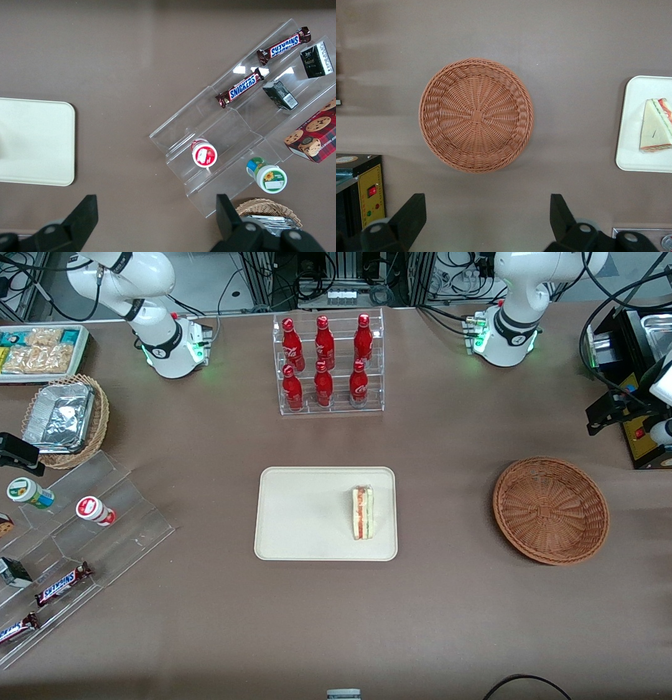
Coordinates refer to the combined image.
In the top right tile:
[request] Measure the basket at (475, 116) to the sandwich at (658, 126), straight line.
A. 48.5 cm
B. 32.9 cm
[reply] A
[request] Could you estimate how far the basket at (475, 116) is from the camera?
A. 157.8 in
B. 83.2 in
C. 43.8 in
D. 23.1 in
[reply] D
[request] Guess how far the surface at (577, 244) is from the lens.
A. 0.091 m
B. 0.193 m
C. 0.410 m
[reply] A
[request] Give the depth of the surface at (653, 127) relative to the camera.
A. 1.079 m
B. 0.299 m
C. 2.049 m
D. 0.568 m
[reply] D
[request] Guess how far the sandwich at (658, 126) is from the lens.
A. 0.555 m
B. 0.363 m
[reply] A
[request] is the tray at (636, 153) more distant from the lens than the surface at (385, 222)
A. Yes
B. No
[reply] A
